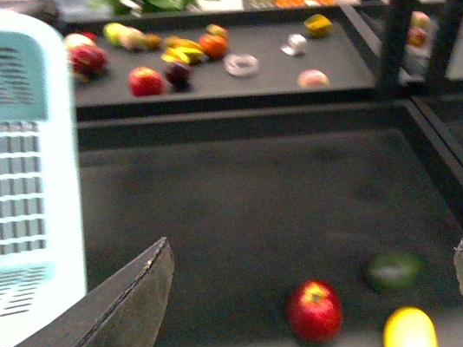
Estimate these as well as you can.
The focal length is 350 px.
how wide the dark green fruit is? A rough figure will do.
0.05 meters
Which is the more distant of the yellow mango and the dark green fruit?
the dark green fruit
